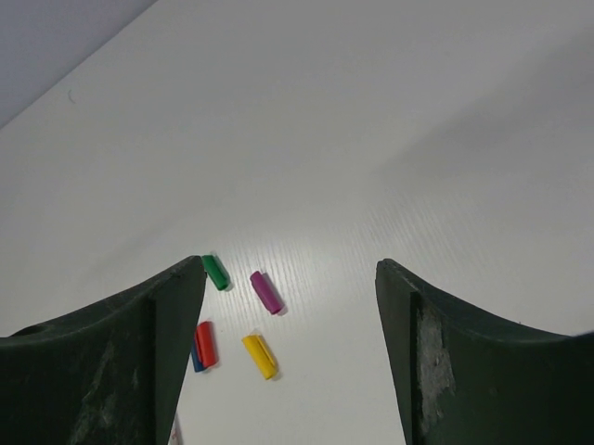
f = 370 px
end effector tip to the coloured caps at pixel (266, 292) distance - 187 millimeters
